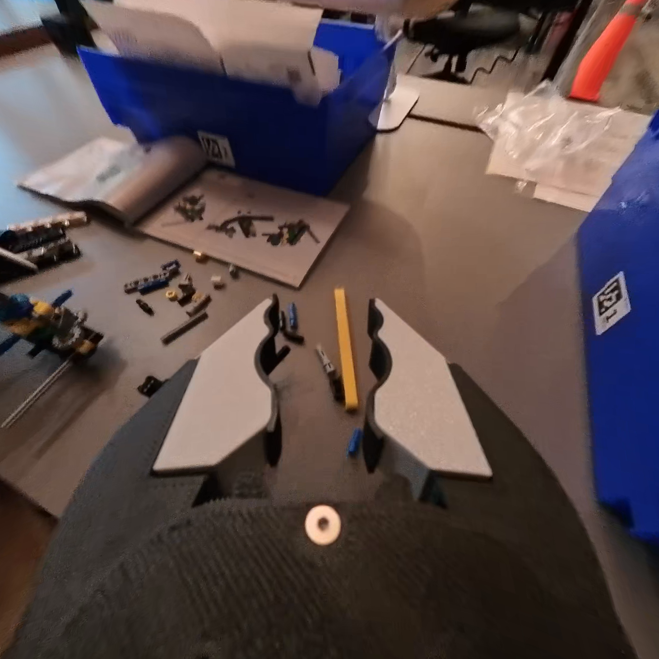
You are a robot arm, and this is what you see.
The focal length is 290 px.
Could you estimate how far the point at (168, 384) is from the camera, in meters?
The camera is 0.082 m from the point at (168, 384).

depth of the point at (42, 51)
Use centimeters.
Around 57.3 cm.

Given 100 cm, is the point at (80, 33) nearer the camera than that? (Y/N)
Y

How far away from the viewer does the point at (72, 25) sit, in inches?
Depth: 20.8 in.

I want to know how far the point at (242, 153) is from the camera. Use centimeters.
31.0 cm, roughly.

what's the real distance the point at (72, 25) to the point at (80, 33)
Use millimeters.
Around 15 mm, point to point.

